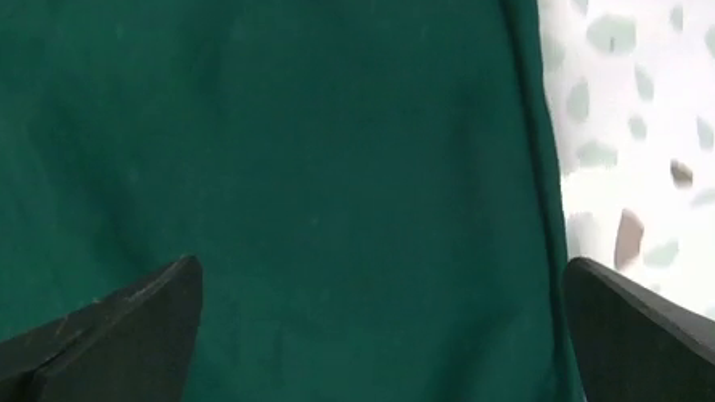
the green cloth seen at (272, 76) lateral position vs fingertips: left: 1.8 in
